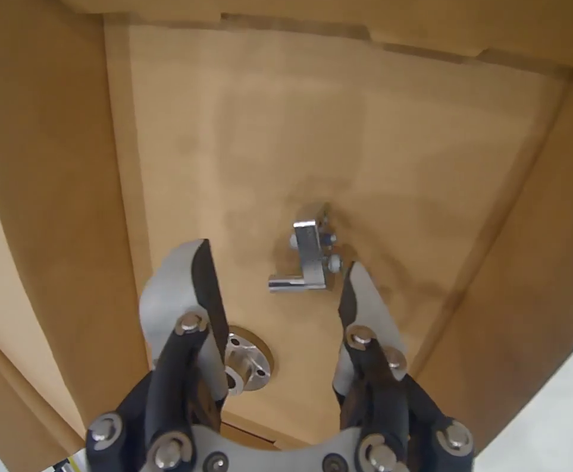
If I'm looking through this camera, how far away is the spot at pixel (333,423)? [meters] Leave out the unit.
0.207
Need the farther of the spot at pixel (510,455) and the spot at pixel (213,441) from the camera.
spot at pixel (510,455)
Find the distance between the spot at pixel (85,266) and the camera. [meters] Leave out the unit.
0.169
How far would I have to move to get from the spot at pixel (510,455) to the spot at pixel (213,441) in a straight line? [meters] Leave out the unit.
0.249
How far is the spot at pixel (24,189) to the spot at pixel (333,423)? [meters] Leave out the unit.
0.250
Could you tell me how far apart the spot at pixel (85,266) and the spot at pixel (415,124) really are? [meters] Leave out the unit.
0.199
